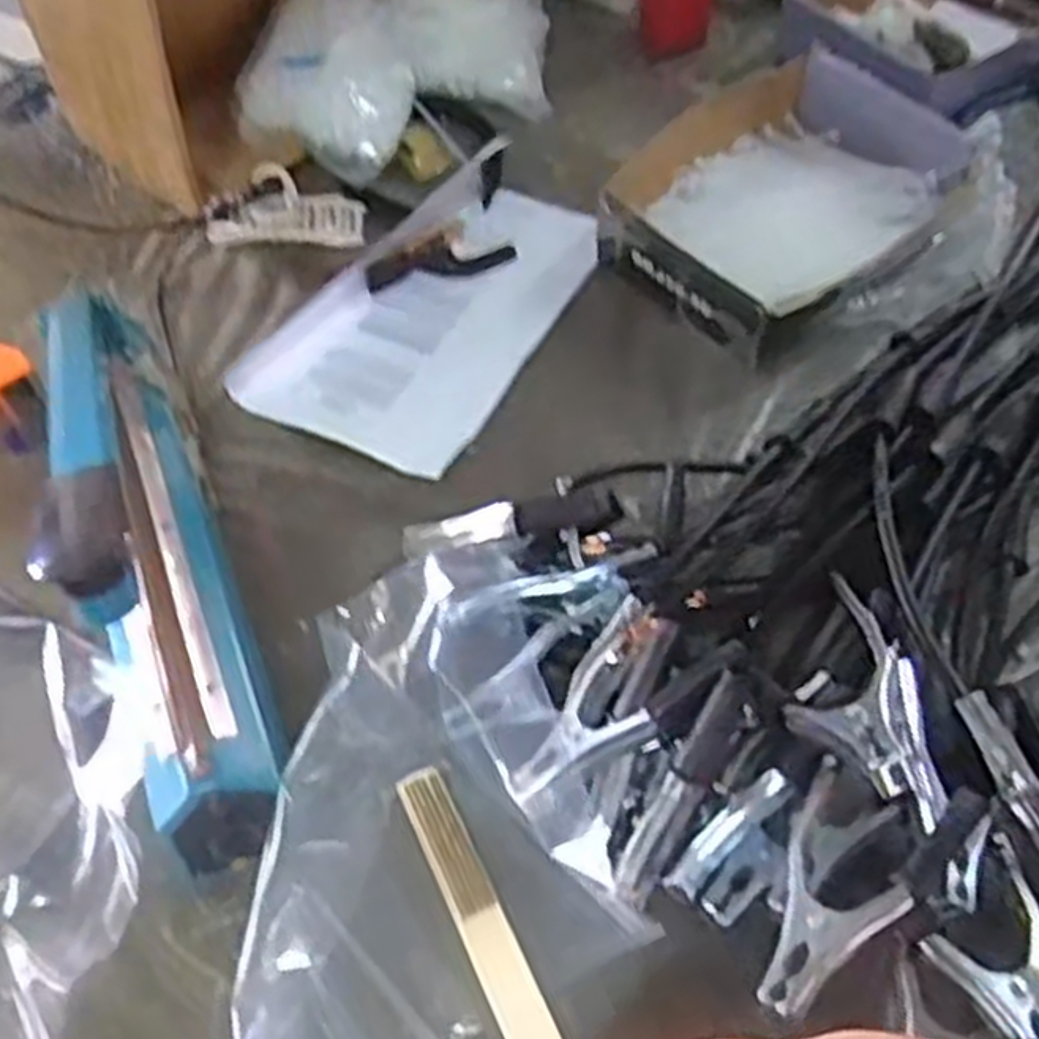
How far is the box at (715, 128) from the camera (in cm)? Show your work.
Edge pixels: (660, 301), (895, 90)
Physical size ≈ 24.6 cm
Apparent size = sqrt((895 - 660)^2 + (301 - 90)^2) = 316 px
Focal length ≈ 1130 px
Distance from the camera = focal length * physical size / apparent size = 1130 * 24.6 / 316 = 88.0 cm
